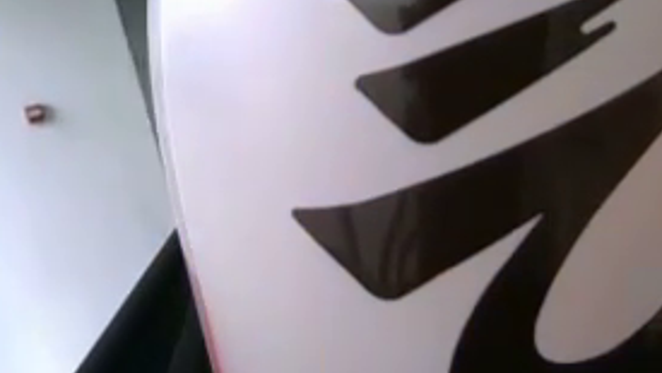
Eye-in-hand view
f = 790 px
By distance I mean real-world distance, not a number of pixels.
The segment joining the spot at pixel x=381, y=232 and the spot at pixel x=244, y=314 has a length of 2 cm.
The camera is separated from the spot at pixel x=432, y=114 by 7 cm.
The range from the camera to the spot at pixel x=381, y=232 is 7 cm.
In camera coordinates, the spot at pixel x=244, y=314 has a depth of 8 cm.
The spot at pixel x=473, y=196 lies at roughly 7 cm from the camera.
